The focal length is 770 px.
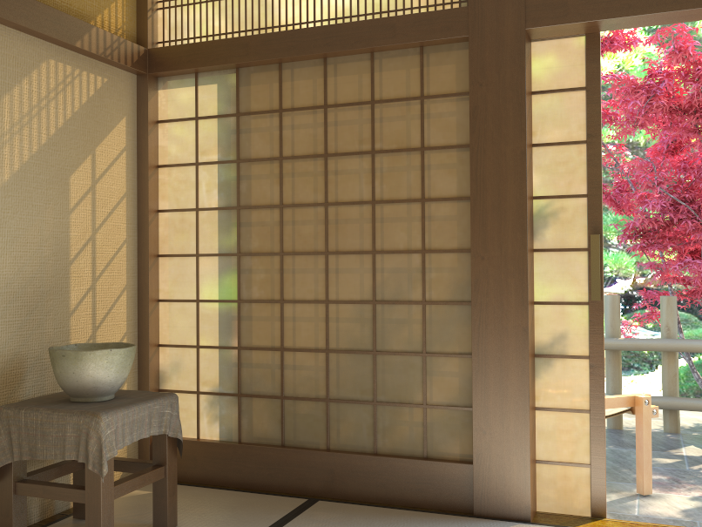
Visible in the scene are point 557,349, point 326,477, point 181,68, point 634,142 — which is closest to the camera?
point 557,349

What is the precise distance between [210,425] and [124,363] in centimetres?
108

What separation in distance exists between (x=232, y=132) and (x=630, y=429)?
4287 millimetres

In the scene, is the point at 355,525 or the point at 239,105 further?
the point at 239,105

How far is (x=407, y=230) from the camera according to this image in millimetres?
3792

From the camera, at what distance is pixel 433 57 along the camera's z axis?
375 centimetres

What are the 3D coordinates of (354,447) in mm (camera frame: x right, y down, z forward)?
(15, 923, 3886)

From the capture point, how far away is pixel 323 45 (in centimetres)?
386

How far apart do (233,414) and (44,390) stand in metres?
0.99

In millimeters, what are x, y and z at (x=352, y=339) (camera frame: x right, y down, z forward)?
(6, 381, 3891)

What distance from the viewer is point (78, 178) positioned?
3.81 meters

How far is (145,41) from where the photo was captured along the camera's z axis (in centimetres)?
423

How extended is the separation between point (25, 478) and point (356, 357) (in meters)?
1.60

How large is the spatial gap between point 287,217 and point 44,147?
4.00 ft

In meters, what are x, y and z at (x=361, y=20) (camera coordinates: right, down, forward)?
(0.05, -1.19, 3.79)

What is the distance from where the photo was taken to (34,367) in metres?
3.52

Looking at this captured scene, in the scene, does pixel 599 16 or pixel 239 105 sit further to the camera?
pixel 239 105

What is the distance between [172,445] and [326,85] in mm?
1912

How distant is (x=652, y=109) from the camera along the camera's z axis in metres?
5.74

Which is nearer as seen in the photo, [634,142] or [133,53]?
[133,53]

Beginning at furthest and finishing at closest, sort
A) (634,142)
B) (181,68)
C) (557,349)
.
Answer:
(634,142) > (181,68) > (557,349)

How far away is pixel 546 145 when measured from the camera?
3.66 m

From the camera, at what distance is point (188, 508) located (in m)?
3.70
